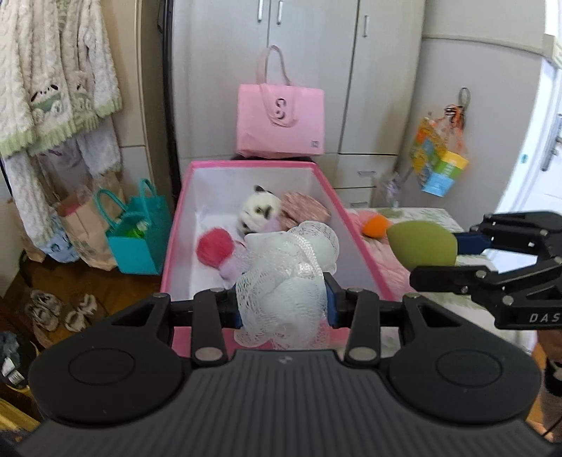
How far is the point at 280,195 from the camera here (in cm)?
45.1

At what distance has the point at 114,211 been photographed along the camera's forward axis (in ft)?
3.039

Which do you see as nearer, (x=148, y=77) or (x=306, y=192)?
(x=306, y=192)

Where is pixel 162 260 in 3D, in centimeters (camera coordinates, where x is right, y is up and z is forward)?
(-48.5, -17.1, 95.9)

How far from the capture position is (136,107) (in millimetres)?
923

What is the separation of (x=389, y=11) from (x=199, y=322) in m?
1.239

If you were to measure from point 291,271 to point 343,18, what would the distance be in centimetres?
106.8

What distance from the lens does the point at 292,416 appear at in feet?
0.133

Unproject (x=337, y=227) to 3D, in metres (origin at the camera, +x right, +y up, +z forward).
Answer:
(0.071, -0.014, 0.345)

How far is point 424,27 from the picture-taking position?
0.868 metres

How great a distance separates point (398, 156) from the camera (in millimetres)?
1245

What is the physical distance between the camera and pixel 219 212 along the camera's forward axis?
452 mm

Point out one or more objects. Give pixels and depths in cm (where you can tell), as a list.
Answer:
- orange sponge (376, 225): 44.7 cm
- panda plush (258, 211): 38.8 cm
- colourful bag (441, 158): 78.8 cm
- red pompom (214, 248): 35.3 cm
- open pink box (327, 186): 37.8 cm
- white mesh bath pouf (286, 278)

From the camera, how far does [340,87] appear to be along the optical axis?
3.203 feet

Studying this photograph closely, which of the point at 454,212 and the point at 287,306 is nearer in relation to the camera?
the point at 287,306

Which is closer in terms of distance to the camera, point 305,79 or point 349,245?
point 349,245

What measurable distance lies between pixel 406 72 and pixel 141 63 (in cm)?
115.3

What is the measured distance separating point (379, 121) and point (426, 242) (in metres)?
1.113
